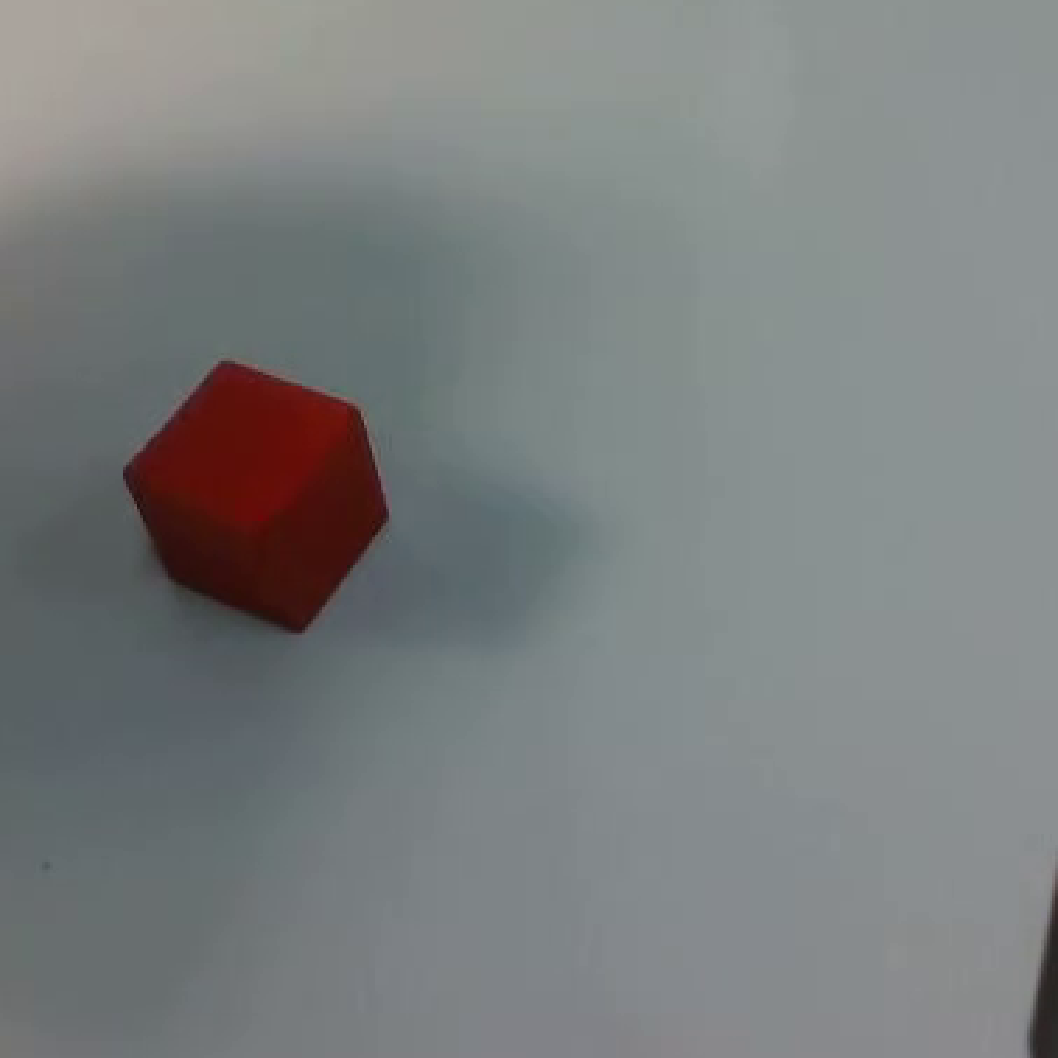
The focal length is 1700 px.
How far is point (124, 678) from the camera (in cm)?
49.4
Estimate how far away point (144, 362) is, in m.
0.577
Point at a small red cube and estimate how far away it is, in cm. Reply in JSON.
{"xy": [264, 496], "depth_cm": 46.7}
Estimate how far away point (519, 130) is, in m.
0.636
